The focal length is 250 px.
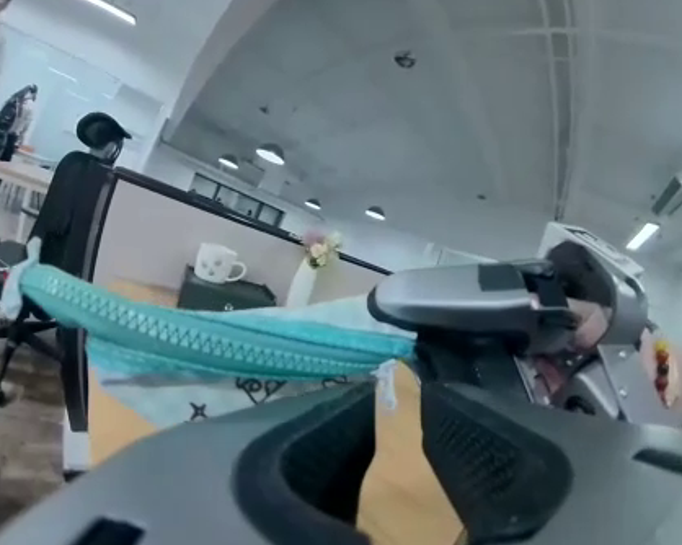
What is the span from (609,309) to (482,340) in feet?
0.24

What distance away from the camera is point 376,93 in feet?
9.67

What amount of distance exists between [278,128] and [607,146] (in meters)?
5.49

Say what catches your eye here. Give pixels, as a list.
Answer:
- pouch (198, 333)

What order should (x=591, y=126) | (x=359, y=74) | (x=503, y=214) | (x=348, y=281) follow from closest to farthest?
(x=348, y=281), (x=591, y=126), (x=359, y=74), (x=503, y=214)

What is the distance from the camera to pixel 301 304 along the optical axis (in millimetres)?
863

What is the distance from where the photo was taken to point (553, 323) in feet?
0.32

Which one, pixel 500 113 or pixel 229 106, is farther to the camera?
pixel 229 106

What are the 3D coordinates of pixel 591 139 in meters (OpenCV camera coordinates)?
(2.855, -1.610, 1.724)

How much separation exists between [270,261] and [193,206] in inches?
11.48

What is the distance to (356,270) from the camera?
111.5cm

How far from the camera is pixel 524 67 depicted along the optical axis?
1573 millimetres

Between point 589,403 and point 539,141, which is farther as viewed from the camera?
point 539,141

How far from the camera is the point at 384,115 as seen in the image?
10.775ft

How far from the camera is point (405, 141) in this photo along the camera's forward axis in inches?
144.44

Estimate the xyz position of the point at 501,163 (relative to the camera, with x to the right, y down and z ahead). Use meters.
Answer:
(2.442, -1.728, 3.094)

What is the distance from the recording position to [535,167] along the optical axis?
276.1 cm

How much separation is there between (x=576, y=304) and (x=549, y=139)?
3.69 m
